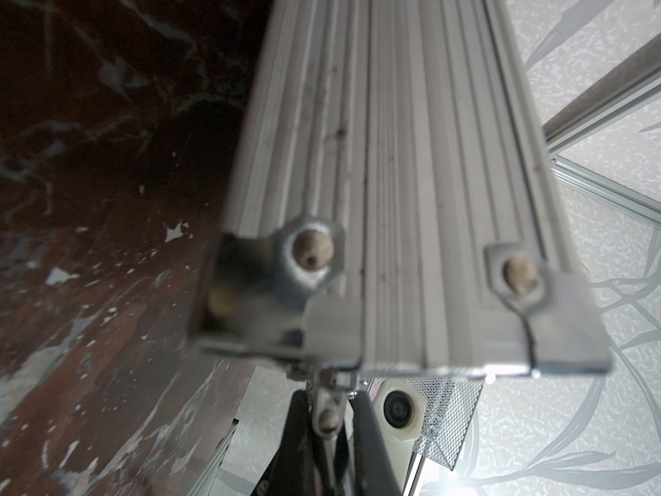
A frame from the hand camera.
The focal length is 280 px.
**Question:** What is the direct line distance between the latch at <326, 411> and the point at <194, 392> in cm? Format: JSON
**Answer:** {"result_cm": 23.7}

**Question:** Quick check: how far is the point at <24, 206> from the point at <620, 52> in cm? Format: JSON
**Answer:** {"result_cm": 61.0}

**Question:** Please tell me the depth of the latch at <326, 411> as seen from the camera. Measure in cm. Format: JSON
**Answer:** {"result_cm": 7.5}

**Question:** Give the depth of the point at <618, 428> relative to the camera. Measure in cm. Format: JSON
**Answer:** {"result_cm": 55.1}

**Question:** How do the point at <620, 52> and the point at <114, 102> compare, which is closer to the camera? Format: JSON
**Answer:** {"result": "point at <114, 102>"}

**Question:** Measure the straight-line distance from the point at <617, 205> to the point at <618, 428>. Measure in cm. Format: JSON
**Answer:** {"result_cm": 45.5}

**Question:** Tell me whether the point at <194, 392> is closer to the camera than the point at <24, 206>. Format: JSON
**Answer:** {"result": false}

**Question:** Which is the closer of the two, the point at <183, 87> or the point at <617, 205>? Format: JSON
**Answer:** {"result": "point at <183, 87>"}

